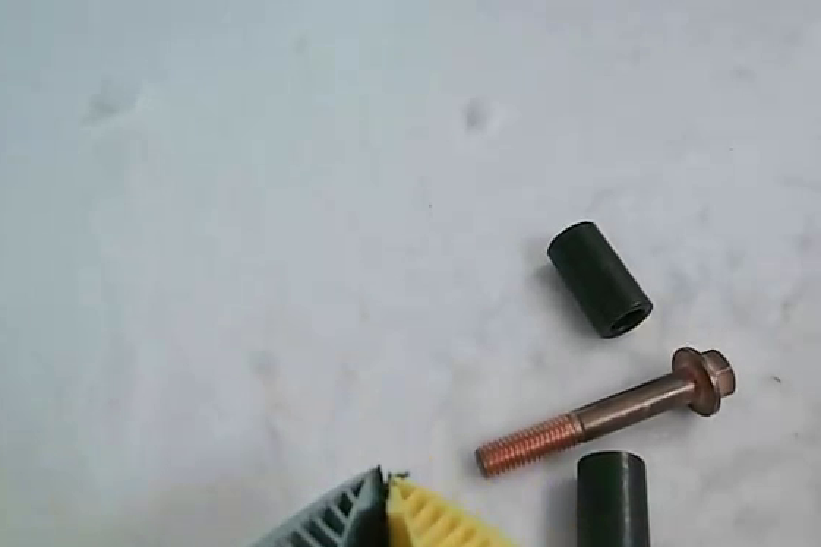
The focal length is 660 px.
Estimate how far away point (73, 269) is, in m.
0.214
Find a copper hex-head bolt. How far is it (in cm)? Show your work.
Location: (700, 379)
Edge pixels: (517, 431), (732, 371)
Span in pixels = sqrt((732 - 517)^2 + (431 - 371)^2) = 223 px
Real span: about 6.1 cm
Depth = focal length * real span / span in pixels = 660 * 6.1 / 223 = 18.1 cm
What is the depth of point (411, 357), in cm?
20.0
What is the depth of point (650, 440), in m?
0.187
